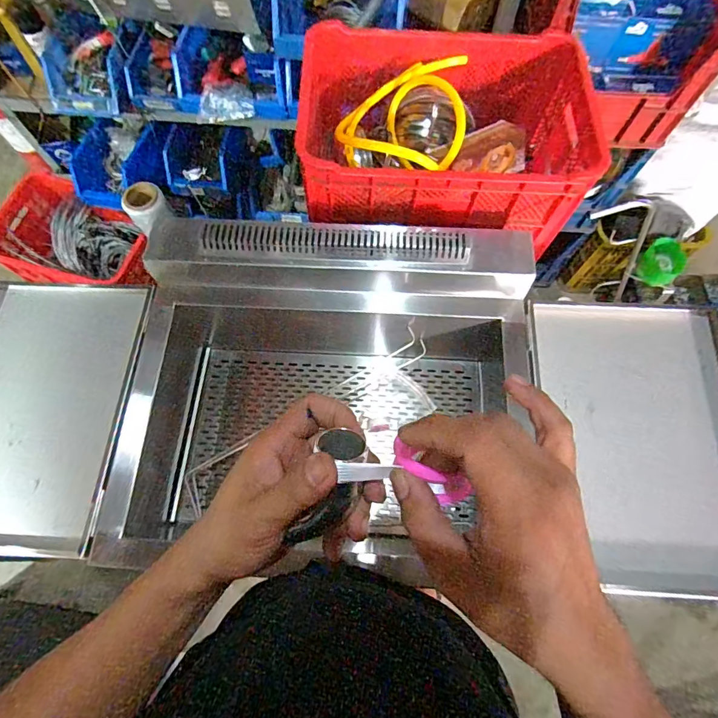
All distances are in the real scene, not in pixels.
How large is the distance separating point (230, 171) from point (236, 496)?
1.41 m

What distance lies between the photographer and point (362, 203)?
76.3 cm

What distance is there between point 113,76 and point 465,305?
1.18 meters

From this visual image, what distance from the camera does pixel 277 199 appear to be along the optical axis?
1.53 m

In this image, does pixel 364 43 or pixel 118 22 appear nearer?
pixel 364 43

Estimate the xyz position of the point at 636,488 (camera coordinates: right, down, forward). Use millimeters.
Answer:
(449, 210, 682)

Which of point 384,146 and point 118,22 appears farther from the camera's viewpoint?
point 118,22

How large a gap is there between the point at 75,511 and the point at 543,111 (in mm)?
1171

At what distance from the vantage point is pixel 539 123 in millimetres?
908

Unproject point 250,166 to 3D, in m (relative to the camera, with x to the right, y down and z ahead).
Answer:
(-0.370, -0.655, 1.436)

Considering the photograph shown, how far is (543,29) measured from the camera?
79.8 centimetres

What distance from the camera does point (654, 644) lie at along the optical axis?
4.108 ft

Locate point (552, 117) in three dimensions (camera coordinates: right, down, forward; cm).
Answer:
(40.4, -50.5, 88.0)

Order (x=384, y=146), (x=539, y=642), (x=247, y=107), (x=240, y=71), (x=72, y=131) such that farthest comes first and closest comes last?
(x=72, y=131) > (x=240, y=71) > (x=247, y=107) > (x=384, y=146) > (x=539, y=642)

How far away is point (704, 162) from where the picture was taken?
3.713 ft

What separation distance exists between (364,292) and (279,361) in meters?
0.24

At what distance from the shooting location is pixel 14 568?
1327mm

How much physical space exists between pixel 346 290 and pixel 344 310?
0.168 feet

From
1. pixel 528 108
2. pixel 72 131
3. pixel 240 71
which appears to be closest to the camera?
pixel 528 108

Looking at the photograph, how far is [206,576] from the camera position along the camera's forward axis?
255 millimetres

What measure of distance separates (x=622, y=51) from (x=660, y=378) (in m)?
0.72

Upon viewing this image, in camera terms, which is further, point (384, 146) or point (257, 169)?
point (257, 169)

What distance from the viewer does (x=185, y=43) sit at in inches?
43.72
